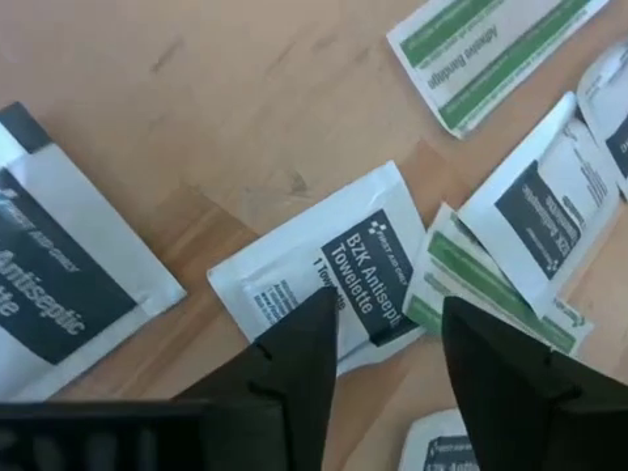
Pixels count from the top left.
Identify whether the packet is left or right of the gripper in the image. Left, no doubt.
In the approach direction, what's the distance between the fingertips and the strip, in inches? 1.3 in along the approach axis.
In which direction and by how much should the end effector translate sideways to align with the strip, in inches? About 1.0 in to the right, I think.
